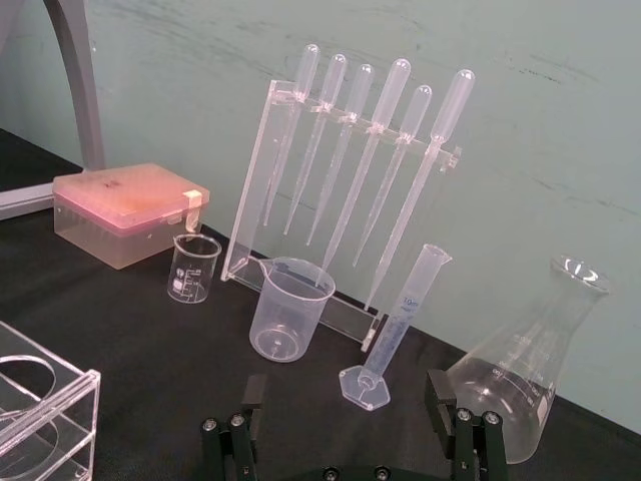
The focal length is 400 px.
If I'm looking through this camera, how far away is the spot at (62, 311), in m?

0.288 m or so.

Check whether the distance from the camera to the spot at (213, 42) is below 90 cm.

Yes.

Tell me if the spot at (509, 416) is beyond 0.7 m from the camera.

No.

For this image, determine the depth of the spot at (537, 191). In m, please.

Estimated at 0.560 m.

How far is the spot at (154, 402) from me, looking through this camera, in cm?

It's roughly 24.8 cm from the lens.

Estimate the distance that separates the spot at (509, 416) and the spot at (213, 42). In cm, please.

I get 67.8 cm.

